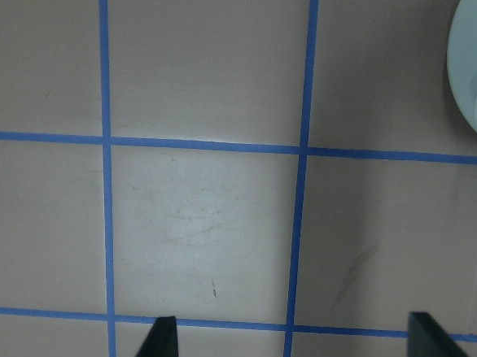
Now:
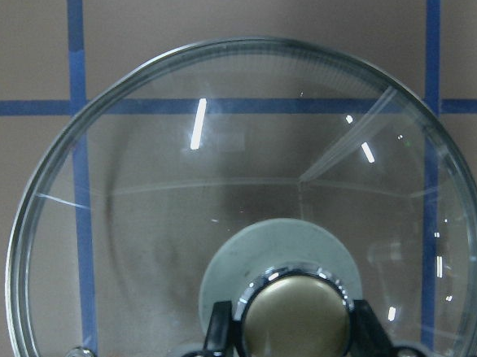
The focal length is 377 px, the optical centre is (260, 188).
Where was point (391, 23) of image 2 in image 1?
out of view
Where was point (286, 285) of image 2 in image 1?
out of view
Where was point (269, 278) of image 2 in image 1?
out of view
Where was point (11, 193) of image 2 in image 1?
out of view
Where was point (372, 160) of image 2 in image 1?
out of view
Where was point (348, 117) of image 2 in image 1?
out of view
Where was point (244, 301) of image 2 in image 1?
out of view
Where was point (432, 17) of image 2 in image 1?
out of view
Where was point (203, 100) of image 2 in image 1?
out of view
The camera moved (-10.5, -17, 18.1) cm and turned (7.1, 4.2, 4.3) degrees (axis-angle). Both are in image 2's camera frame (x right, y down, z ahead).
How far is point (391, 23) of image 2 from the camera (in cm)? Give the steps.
In image 1: out of view, so can't triangulate
Depth by eye ≈ 25.1 cm
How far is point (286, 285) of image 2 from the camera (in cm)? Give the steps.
In image 1: out of view, so can't triangulate
Depth by eye ≈ 14.2 cm
